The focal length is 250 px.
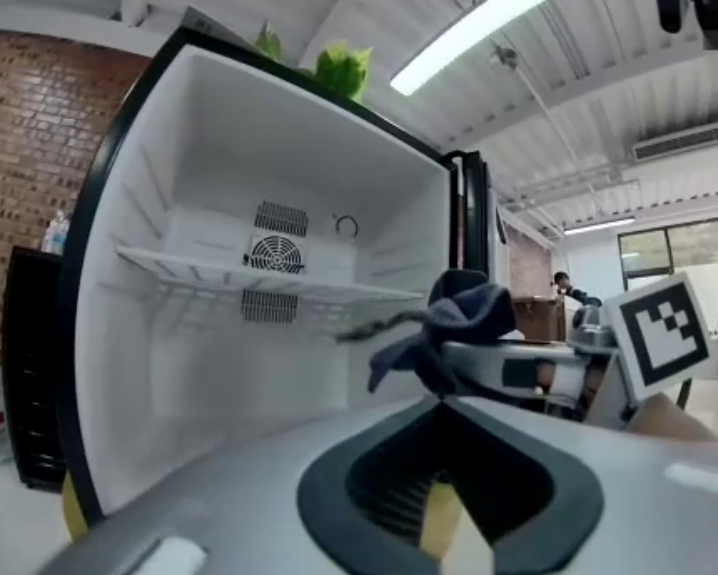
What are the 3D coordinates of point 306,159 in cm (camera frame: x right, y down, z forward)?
(-8.4, -18.4, 35.8)

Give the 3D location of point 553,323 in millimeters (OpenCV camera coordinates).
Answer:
(957, 197, 1020)

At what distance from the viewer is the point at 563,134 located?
5.371ft

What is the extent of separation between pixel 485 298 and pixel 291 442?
0.421 ft

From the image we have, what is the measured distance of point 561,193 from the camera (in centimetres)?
248.7

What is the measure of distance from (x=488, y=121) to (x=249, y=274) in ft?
8.891

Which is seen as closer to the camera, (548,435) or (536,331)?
(548,435)

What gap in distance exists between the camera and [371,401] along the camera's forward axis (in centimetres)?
42.5

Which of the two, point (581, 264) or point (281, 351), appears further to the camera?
point (581, 264)

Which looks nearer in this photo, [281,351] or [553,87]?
[281,351]

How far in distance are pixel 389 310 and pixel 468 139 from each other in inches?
101.62

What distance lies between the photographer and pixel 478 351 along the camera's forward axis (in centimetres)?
14.9

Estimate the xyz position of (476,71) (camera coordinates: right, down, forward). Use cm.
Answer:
(82.4, -174.9, 148.1)

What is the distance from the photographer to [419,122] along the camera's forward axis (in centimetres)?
221.1

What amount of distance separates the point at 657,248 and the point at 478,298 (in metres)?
4.826

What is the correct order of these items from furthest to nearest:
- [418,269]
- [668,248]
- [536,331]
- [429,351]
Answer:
[668,248]
[536,331]
[418,269]
[429,351]

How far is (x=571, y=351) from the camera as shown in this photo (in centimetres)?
11.6

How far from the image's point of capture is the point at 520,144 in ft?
6.854

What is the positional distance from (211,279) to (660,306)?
432mm

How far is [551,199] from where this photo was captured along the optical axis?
2.623 metres

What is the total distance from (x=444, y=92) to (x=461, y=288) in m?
2.417

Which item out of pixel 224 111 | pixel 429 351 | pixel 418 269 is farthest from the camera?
pixel 418 269

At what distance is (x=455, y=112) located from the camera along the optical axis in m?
1.984
